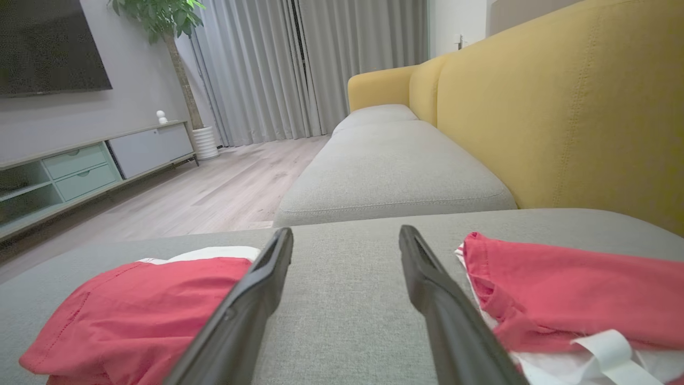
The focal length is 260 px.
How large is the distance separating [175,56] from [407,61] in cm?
264.2

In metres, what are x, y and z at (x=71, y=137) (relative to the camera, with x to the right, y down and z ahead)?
(-2.069, -0.583, 1.921)

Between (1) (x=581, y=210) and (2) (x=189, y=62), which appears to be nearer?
(1) (x=581, y=210)

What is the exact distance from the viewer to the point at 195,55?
3.335 meters

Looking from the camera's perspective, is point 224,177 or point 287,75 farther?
point 287,75

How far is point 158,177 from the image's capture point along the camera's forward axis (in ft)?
8.797

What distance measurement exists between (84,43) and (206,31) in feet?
5.243

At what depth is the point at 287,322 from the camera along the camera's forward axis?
0.245 m

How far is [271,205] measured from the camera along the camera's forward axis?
1.554m

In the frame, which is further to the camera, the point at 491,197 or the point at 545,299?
the point at 491,197

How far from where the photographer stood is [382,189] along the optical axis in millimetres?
604

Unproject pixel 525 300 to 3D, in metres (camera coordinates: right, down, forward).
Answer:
(0.142, 0.067, 0.201)

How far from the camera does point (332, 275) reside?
0.299m

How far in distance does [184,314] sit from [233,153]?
11.148 feet

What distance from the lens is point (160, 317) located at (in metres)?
0.201

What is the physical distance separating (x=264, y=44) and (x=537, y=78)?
140.40 inches

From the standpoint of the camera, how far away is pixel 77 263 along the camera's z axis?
0.437 meters

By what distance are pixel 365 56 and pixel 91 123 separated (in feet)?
9.312

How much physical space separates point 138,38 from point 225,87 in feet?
3.536

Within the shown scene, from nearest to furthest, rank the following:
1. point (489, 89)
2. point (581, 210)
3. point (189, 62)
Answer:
point (581, 210) → point (489, 89) → point (189, 62)

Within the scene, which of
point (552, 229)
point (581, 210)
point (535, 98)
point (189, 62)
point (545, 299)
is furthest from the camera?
point (189, 62)

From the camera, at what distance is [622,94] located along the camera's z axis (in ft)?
1.292

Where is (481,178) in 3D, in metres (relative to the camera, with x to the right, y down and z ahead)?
(0.317, -0.082, 0.601)
